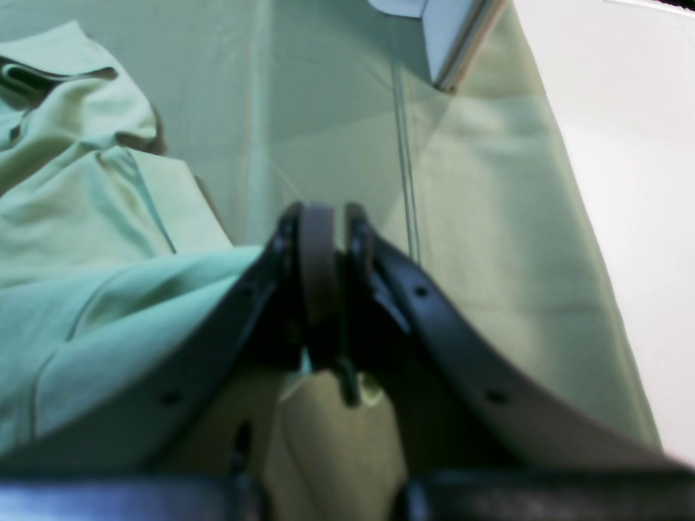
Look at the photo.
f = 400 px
Q: depth of point [628, 149]
Roughly is fine. Tell me briefly.
A: It's 42 centimeters away.
Q: Tell me the distance between point [3, 133] and point [466, 162]. Roughly is fine. Tell me briefly.
A: About 36 centimeters, straight-line.
Q: What's the distance between point [471, 184] and point [650, 111]? Roughly is fine. Tell me briefly.
A: roughly 28 centimeters
Q: Estimate the camera's range to point [650, 111]. Roughly is fine. Tell me briefly.
A: It's 45 centimeters away.
Q: Please report the distance between the lens and point [255, 32]. Roughly is fine. Tell me briefly.
A: It's about 38 centimeters away.
